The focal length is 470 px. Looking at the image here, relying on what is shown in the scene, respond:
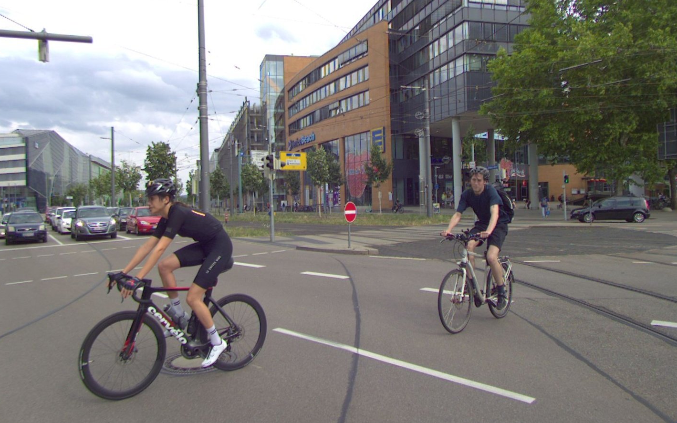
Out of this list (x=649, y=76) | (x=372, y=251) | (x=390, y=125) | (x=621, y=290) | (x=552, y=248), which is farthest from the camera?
(x=390, y=125)

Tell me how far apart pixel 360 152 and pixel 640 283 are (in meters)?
56.3

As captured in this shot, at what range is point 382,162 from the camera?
4989 cm

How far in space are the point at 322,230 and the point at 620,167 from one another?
25826mm

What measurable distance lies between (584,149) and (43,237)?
123ft

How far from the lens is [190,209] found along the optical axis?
388 centimetres

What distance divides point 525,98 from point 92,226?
104 feet

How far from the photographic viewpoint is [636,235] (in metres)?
18.4

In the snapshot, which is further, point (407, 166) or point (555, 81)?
point (407, 166)

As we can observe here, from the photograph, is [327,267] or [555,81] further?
[555,81]

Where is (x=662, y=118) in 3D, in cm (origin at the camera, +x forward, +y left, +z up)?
(4057, -2619, 728)

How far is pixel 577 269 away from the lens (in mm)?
10464

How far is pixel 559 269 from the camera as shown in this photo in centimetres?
1054

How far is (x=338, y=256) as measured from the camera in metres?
12.5

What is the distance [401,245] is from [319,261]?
560 centimetres

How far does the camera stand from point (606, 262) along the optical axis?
11204mm

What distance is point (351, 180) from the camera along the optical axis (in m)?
66.5

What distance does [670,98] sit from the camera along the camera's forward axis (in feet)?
114

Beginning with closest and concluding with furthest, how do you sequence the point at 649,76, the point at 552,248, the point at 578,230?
1. the point at 552,248
2. the point at 578,230
3. the point at 649,76

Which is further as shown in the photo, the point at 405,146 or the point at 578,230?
the point at 405,146

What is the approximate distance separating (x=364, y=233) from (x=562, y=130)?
894 inches

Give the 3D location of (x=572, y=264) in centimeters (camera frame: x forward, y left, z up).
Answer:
(1102, -516, -114)

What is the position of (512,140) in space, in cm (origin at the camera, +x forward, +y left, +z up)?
(4215, -1491, 592)
